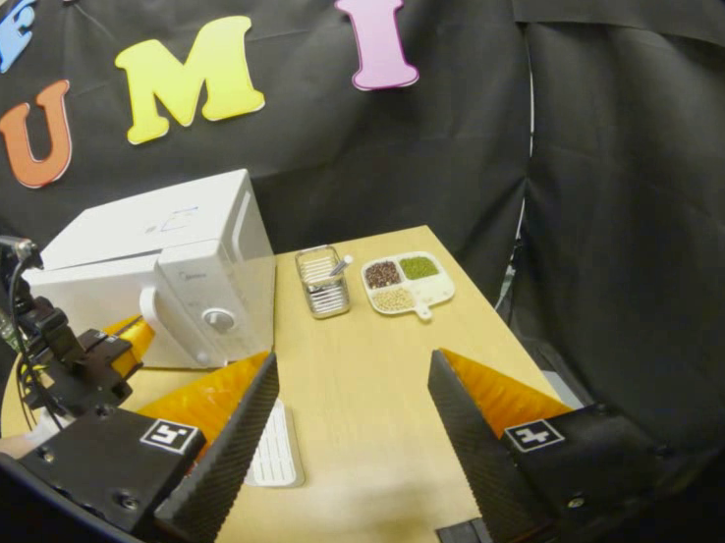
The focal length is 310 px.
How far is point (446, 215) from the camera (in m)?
0.87
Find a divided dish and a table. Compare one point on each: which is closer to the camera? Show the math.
Divided dish: pixel (408, 282), depth ≈ 57.2 cm
Table: pixel (361, 405), depth ≈ 36.6 cm
Comparison: 36.6 < 57.2
Closer to the camera: table
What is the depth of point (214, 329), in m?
0.38
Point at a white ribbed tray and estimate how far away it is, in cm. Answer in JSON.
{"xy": [275, 449], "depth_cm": 29.8}
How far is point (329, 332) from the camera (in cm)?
50.2
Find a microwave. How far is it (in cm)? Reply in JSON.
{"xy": [174, 278], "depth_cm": 33.4}
